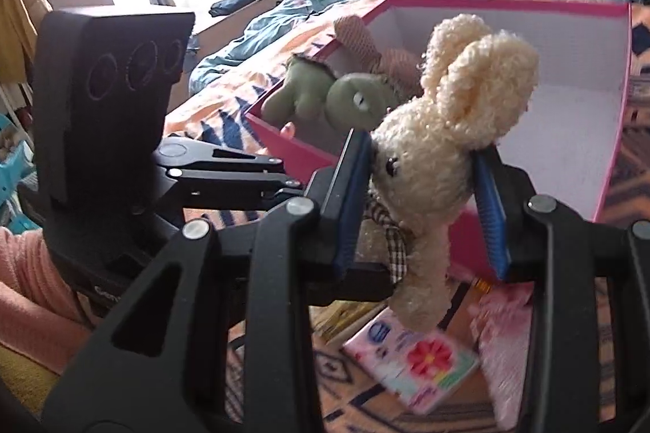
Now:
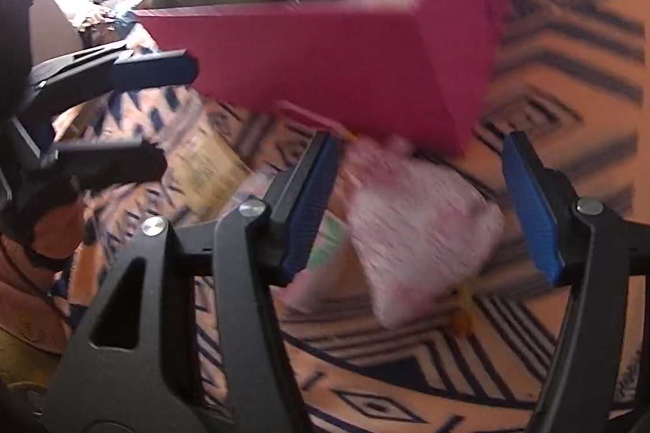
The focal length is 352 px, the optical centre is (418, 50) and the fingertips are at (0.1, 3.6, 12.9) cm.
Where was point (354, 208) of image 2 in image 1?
[489, 347]
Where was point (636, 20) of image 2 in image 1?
out of view
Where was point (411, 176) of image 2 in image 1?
[527, 320]
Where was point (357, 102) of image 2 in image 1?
[484, 255]
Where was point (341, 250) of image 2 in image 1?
[470, 374]
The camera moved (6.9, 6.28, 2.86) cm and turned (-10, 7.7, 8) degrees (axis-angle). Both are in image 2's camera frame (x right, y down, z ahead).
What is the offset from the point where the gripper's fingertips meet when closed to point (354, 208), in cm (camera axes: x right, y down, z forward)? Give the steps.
In image 1: (489, 347)
Lens distortion: too large to triangulate
Estimated depth ≈ 14.5 cm
Right of the camera ≈ -2.9 cm
Down from the camera ≈ 7.1 cm
From the fingertips = (right, down, depth) − fingertips = (-2.9, 7.1, 14.5) − (0.1, 3.6, 12.9) = (-3.0, 3.5, 1.6) cm
Is that point where the fingertips would close? no
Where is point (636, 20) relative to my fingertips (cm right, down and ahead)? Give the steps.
In image 1: out of view, so can't triangulate
Estimated depth ≈ 21.4 cm
Right of the camera ≈ 15.4 cm
Down from the camera ≈ -2.1 cm
From the fingertips = (right, down, depth) − fingertips = (15.4, -2.1, 21.4) − (0.1, 3.6, 12.9) = (15.3, -5.7, 8.5) cm
Is that point where the fingertips would close? no
